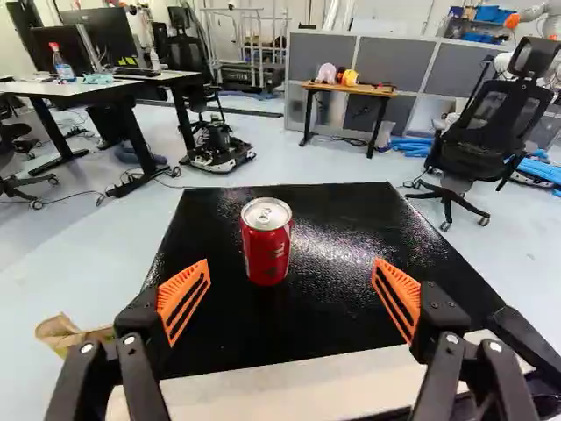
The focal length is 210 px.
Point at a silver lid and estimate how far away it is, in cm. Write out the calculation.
Pixel: (266, 214)
Edge pixels: (241, 214), (291, 214)
Size in the image = 291 - 241 = 50 px
Physical size ≈ 5.5 cm
Depth = focal length × physical size / size in the image = 210 × 5.5 / 50 = 23.1 cm
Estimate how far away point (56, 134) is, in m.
1.994
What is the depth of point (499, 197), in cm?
200.7
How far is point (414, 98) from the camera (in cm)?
258.9
